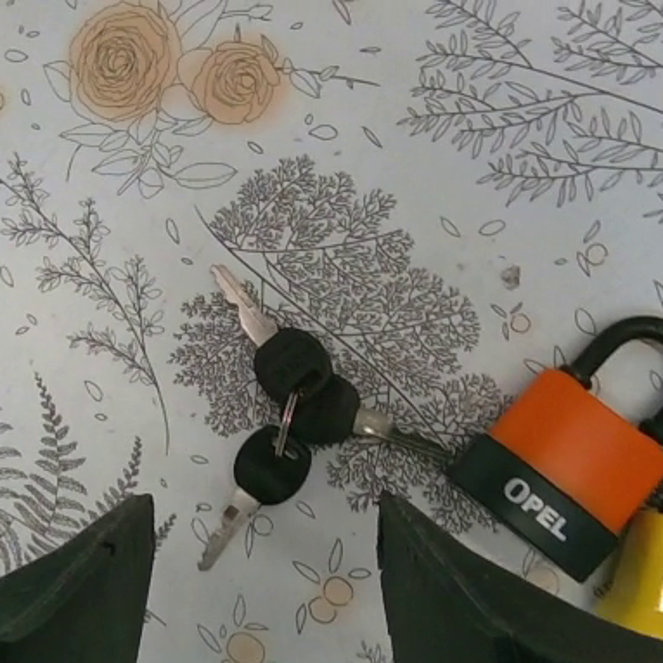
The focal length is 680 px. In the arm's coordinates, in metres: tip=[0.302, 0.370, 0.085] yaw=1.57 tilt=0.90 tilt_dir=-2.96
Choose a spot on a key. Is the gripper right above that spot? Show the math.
Key: at (267, 480)
Spot straight below the gripper: (315, 484)
Offset right in the image ≈ -0.013 m
Offset up in the image ≈ 0.002 m
Image right, in the arm's axes = (cos(yaw), sin(yaw)) = (cos(1.57), sin(1.57)) = (0.001, 1.000)
Image up, in the arm's axes = (-sin(yaw), cos(yaw)) = (-1.000, 0.001)
Move = offset right * image right + offset up * image up = -0.013 * (0.001, 1.000) + 0.002 * (-1.000, 0.001) = (-0.002, -0.013) m
New position = tip + move = (0.302, 0.370) + (-0.002, -0.013) = (0.300, 0.357) m
Length of the move = sqrt((-0.002)^2 + (-0.013)^2) = 0.013 m
Lined up (within 0.02 m)? 0.013 < 0.02, so yes
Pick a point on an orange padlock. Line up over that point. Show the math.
Orange padlock: at (565, 471)
Spot straight below the gripper: (315, 484)
Offset right in the image ≈ 0.070 m
Offset up in the image ≈ 0.006 m
Image right, in the arm's axes = (cos(yaw), sin(yaw)) = (cos(1.57), sin(1.57)) = (0.001, 1.000)
Image up, in the arm's axes = (-sin(yaw), cos(yaw)) = (-1.000, 0.001)
Move = offset right * image right + offset up * image up = 0.070 * (0.001, 1.000) + 0.006 * (-1.000, 0.001) = (-0.006, 0.070) m
New position = tip + move = (0.302, 0.370) + (-0.006, 0.070) = (0.296, 0.440) m
Length of the move = sqrt((-0.006)^2 + 0.070^2) = 0.070 m
Lined up to begin with (within 0.02 m)? 0.070 >= 0.02, so no
